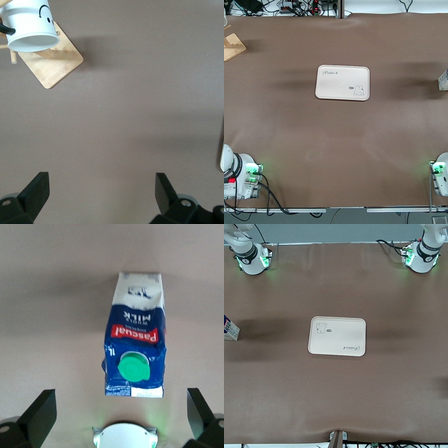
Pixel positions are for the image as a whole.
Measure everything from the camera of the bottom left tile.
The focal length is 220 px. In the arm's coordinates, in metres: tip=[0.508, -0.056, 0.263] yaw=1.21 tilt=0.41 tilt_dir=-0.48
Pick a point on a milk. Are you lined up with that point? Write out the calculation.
Milk: pixel (135, 344)
Where the gripper would land: (135, 269)
Error right in the image: about 0.006 m
Error up in the image: about -0.024 m
Image right, in the arm's axes = (cos(yaw), sin(yaw)) = (cos(1.21), sin(1.21)) = (0.353, 0.936)
Image up, in the arm's axes = (-sin(yaw), cos(yaw)) = (-0.936, 0.353)
Move = error right * image right + error up * image up = 0.006 * (0.353, 0.936) + (-0.024) * (-0.936, 0.353) = (0.025, -0.003) m
Target = tip + move = (0.508, -0.056) + (0.025, -0.003) = (0.533, -0.059) m
Length of the move = sqrt(0.025^2 + (-0.003)^2) = 0.025 m
Lined up (within 0.02 m)? 0.025 >= 0.02, so no
